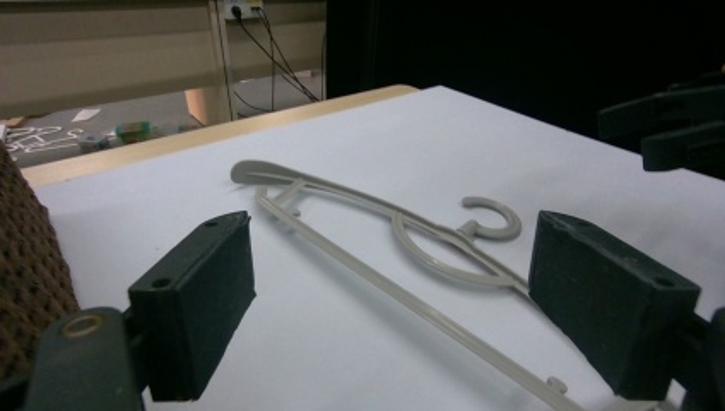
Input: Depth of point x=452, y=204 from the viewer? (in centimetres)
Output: 37.5 centimetres.
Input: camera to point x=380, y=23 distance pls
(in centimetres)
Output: I'd estimate 135.7 centimetres.
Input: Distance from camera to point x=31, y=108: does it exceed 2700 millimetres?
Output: no
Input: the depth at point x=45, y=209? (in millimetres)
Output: Roughly 304 millimetres from the viewpoint.
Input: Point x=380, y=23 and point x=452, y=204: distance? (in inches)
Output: About 46.8 inches.
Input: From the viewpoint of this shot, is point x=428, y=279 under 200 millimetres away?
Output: no
